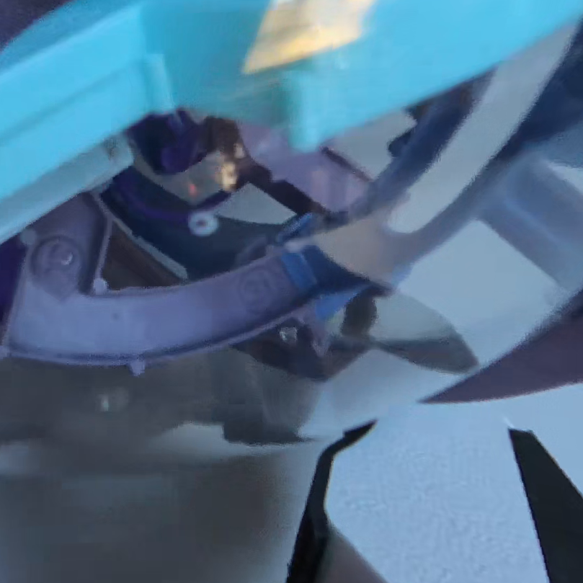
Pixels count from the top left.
**Question:** If you stretched a string from the spot at (230, 260) straight to the spot at (144, 62), how long would it be? Round it.
**Answer:** It comes to 3 cm.

**Question:** What is the Euclidean distance between the spot at (150, 350) and the spot at (272, 471)? Round it.
**Answer:** Around 9 cm, point to point.

**Question:** Which one is more in the foreground, the spot at (435, 552) or the spot at (272, 471)?
**Answer:** The spot at (435, 552).

**Question:** What distance separates the spot at (494, 250) from the camera? Round it.
**Answer:** 6 cm.

**Question:** Taking the spot at (144, 62) as the closer one, how much farther is the spot at (326, 256)? Round it.
**Answer:** 2 cm farther.

**Question:** Need depth of the spot at (150, 350) from the camera. Round it.
**Answer:** The camera is 8 cm from the spot at (150, 350).

**Question:** For this image, determine the depth of the spot at (230, 260). Round it.
**Answer:** The depth is 7 cm.

